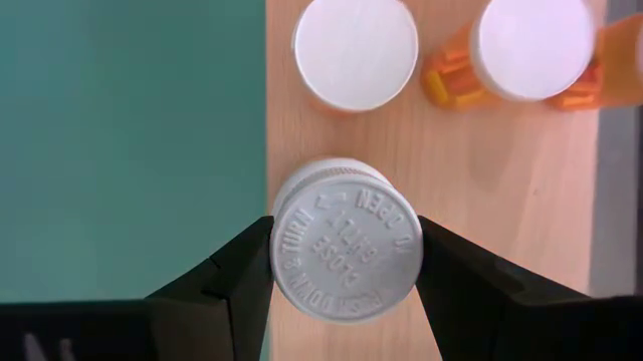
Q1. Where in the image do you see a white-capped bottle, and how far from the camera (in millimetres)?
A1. (347, 239), 93 mm

